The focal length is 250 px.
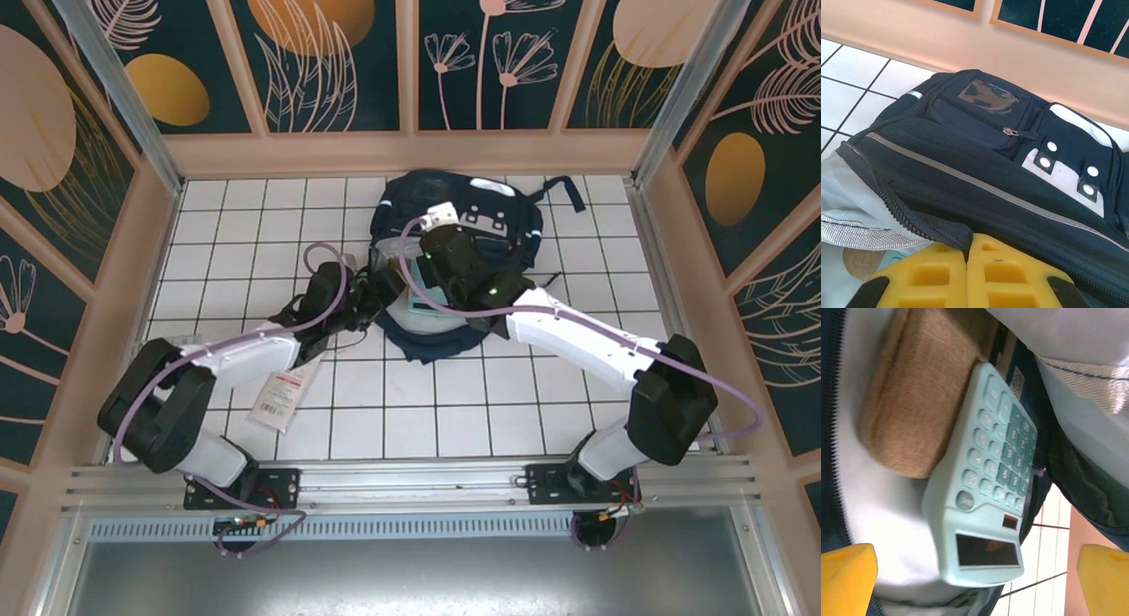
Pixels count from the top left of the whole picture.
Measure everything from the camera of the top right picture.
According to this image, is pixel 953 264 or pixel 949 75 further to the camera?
pixel 949 75

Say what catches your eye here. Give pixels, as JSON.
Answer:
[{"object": "backpack", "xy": [1013, 167]}]

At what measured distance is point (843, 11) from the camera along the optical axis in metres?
0.467

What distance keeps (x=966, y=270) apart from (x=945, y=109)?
276mm

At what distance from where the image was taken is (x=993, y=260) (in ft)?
0.233

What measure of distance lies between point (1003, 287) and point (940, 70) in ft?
1.633

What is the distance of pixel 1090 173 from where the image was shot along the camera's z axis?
32.4 cm

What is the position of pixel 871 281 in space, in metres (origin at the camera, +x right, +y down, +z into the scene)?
(-0.026, 0.032, 0.061)

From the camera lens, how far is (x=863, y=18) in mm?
470

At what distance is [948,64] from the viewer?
50.6 cm

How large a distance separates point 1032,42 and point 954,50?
144 mm

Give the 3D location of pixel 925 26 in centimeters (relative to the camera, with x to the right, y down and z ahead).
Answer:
(-9.1, -23.3, 45.9)

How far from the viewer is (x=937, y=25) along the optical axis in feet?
1.487

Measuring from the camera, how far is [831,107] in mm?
393

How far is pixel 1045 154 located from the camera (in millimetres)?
316

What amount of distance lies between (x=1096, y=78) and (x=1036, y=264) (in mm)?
481

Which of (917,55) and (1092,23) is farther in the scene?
(917,55)

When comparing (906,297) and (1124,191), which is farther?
(1124,191)
